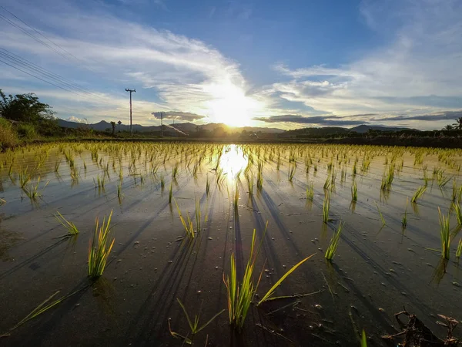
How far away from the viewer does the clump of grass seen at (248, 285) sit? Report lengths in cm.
59.3
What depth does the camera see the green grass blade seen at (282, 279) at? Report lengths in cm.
68.9
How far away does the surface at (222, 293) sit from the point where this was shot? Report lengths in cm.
69.9
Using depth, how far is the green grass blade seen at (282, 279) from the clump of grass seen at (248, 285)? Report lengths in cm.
13.6
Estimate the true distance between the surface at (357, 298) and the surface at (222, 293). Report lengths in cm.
33.3
